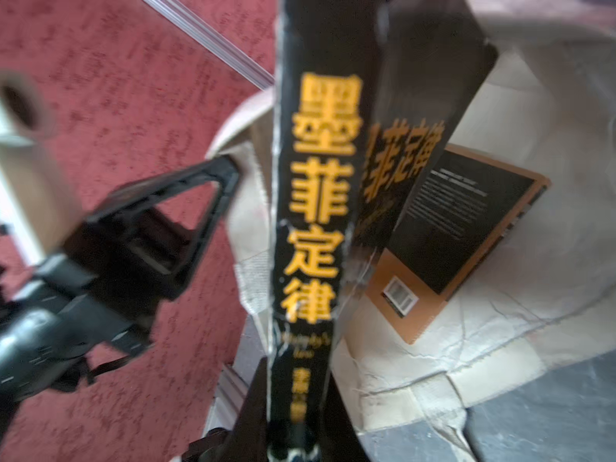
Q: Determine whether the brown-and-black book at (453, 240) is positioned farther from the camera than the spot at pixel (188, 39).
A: No
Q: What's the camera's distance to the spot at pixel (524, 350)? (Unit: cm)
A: It's about 25.0 centimeters away.
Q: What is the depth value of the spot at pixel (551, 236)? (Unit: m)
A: It's 0.256 meters away.
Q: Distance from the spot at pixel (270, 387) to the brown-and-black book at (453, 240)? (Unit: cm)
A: Just about 30.4 centimeters.
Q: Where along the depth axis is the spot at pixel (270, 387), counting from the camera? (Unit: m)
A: I'd say 0.057 meters.
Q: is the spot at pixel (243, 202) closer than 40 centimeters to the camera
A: Yes
